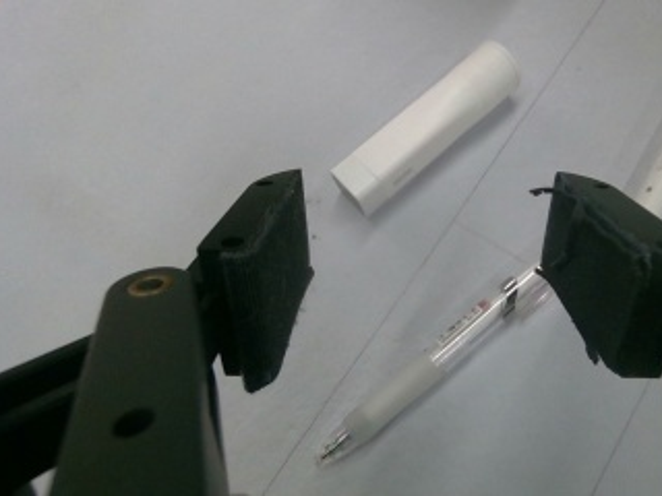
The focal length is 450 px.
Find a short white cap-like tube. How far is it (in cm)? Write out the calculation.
Position in the image: (429, 129)
Edge pixels: (347, 195), (512, 57)
Size in pixels = sqrt((512 - 347)^2 + (195 - 57)^2) = 215 px
Actual size: about 8.8 cm
Distance from the camera = focal length * actual size / size in pixels = 450 * 8.8 / 215 = 18.4 cm
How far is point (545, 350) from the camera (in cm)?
16.5
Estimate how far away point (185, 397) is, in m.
0.056
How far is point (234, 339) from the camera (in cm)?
8.4
